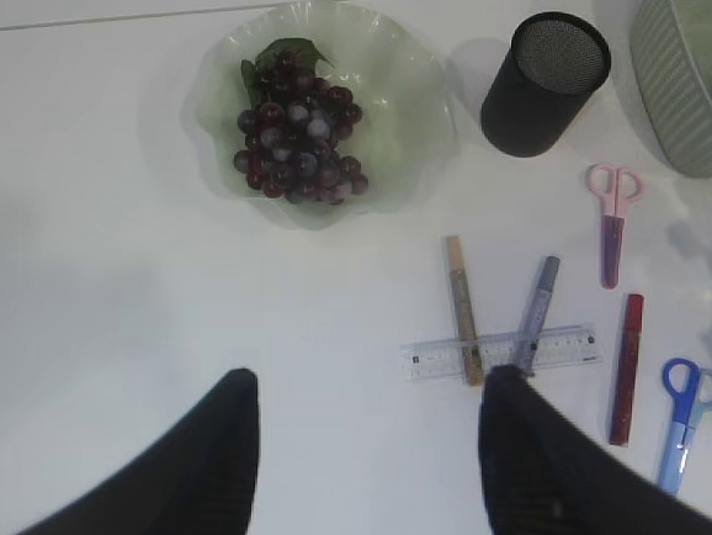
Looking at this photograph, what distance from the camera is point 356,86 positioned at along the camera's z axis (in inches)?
22.77

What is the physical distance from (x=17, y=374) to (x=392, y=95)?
39.6 centimetres

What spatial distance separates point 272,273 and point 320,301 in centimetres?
4.8

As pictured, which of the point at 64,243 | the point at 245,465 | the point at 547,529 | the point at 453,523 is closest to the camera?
the point at 547,529

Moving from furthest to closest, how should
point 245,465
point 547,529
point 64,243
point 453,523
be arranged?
point 64,243 > point 453,523 > point 245,465 > point 547,529

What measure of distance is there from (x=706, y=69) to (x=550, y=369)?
0.36 meters

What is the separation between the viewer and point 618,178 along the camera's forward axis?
1.859 ft

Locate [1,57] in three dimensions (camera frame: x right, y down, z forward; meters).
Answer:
(-0.329, -0.195, 0.564)

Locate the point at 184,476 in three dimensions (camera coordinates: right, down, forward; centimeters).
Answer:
(-2.3, 2.7, 8.1)

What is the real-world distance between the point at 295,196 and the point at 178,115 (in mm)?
166

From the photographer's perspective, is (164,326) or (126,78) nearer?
(164,326)

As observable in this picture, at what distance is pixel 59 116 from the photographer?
0.55 metres

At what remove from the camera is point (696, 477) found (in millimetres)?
490

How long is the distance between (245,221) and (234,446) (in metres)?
0.44

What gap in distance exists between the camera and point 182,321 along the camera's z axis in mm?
500

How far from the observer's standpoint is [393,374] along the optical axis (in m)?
0.50

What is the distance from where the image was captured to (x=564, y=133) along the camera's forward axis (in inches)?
23.00

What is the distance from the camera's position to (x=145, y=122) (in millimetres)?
554

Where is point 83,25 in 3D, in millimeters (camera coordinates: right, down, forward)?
(-261, -232, 580)

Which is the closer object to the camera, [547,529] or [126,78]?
[547,529]

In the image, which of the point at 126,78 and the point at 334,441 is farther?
the point at 126,78

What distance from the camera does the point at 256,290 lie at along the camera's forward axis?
20.15 inches

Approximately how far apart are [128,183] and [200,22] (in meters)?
0.18
